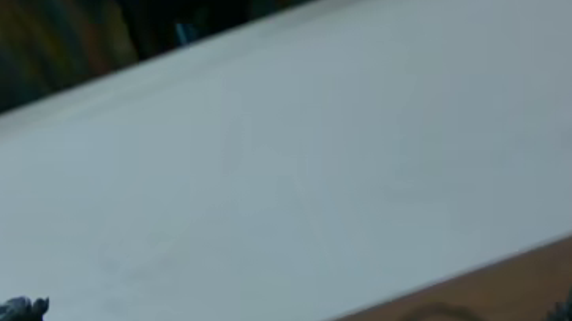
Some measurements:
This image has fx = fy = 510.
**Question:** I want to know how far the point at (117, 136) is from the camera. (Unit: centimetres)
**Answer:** 61.1 centimetres

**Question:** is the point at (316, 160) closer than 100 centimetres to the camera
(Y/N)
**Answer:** Y

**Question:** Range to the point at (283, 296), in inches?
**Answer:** 25.9 inches

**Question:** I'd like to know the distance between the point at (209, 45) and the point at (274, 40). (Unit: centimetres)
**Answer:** 7.6 centimetres

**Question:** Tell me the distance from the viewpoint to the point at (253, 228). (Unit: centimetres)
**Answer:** 64.1 centimetres

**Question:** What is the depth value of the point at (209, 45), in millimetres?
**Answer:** 600 millimetres

